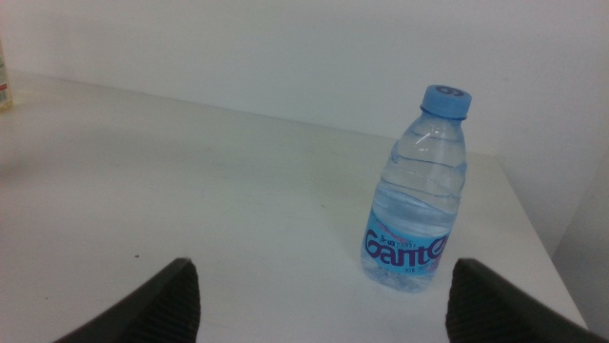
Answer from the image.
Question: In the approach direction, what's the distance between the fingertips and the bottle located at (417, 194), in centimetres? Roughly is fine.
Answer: Close to 19 cm.

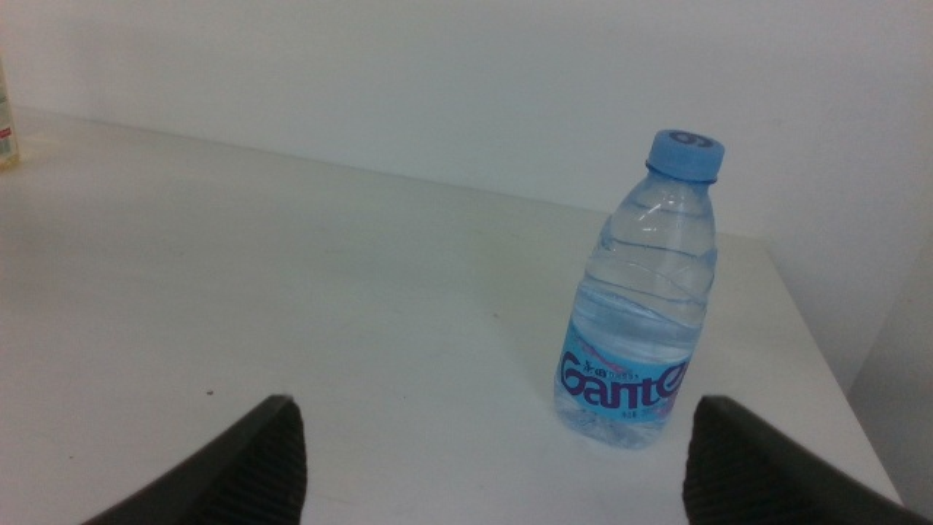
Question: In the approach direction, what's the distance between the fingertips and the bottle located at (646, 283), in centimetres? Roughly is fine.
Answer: Close to 19 cm.

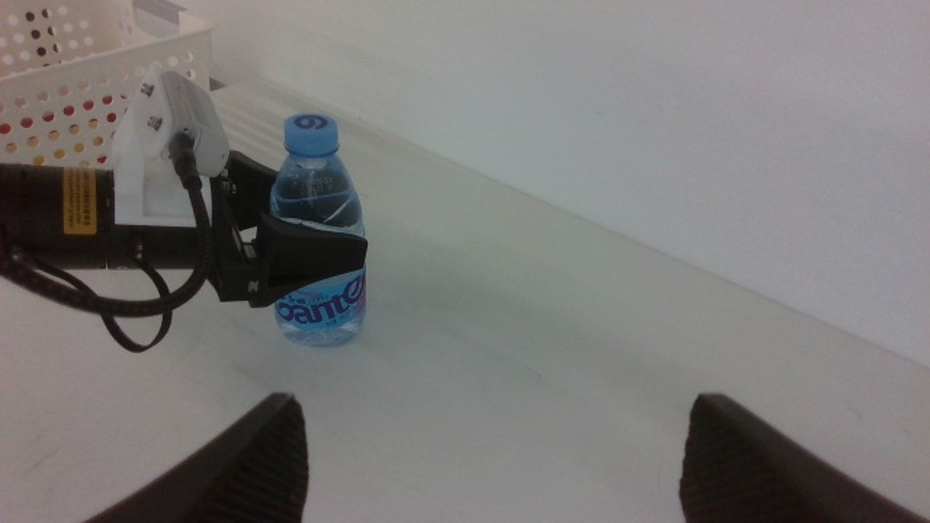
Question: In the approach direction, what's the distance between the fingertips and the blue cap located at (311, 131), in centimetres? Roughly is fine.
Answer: Close to 28 cm.

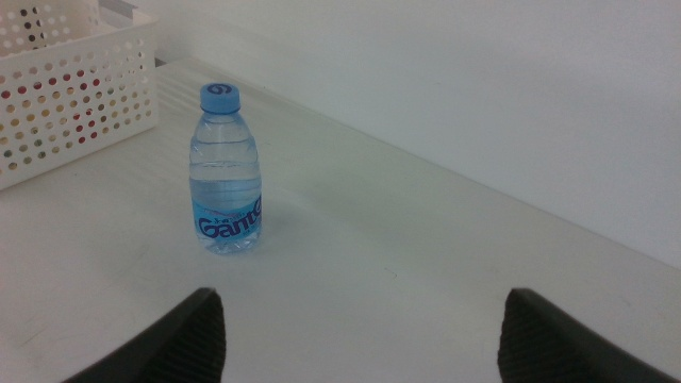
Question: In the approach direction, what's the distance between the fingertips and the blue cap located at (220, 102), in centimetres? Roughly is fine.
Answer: Close to 28 cm.

